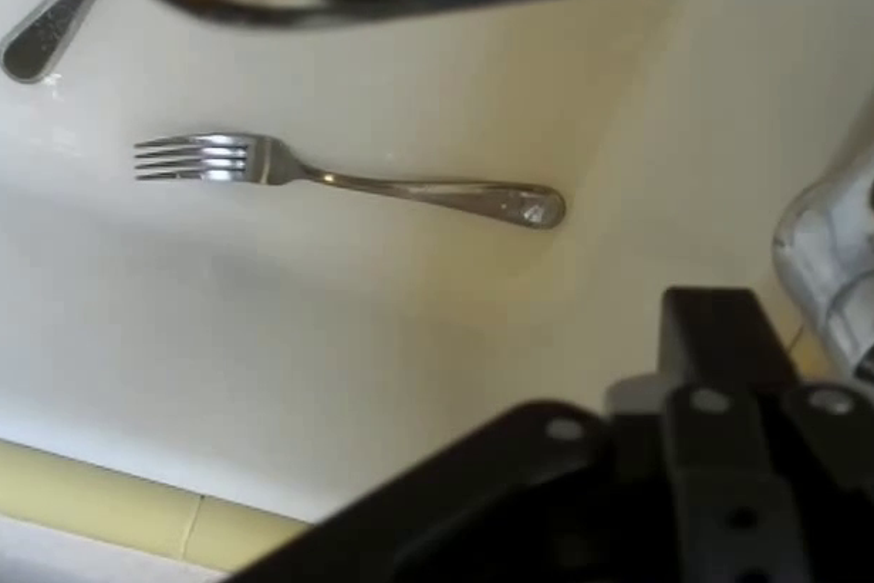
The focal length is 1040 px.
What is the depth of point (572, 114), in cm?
51.4
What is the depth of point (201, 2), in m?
0.111
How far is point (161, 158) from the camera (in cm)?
52.2
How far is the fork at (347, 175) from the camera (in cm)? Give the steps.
Actual size: about 21.8 cm
Edges: (134, 149), (564, 202)
Size in the image = sqrt((564 - 134)^2 + (202 - 149)^2) = 433 px
Depth = focal length * actual size / size in the image = 1040 * 21.8 / 433 = 52.4 cm
